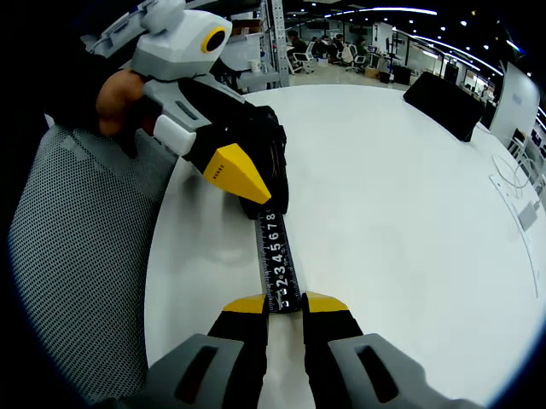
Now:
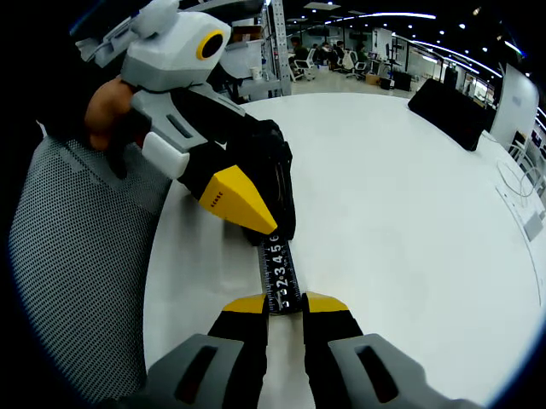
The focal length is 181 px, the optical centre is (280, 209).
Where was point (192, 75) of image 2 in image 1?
[196, 66]
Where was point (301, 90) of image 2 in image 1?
[300, 82]
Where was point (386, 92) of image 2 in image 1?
[384, 85]
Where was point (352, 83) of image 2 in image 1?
[351, 77]
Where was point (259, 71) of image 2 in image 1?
[258, 63]
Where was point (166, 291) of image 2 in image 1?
[168, 275]
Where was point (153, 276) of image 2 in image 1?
[155, 261]
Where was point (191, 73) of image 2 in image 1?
[196, 65]
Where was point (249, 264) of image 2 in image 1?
[249, 246]
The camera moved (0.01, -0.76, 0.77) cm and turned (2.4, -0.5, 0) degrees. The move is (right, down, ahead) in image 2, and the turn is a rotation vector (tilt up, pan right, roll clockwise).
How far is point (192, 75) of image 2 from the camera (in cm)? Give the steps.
Match in image 1: (196, 66)
Lens distortion: too large to triangulate
Depth by eye ≈ 10.5 cm
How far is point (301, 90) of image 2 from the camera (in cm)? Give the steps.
Match in image 1: (300, 82)
Lens distortion: too large to triangulate
Depth by eye ≈ 274.3 cm
